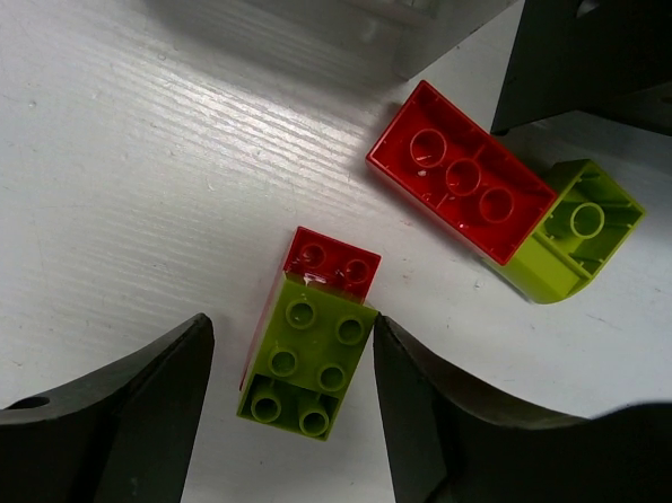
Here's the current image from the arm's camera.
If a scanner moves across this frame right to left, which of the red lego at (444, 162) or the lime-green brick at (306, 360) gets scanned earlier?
The red lego.
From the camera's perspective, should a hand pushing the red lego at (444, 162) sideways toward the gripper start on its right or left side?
Right.
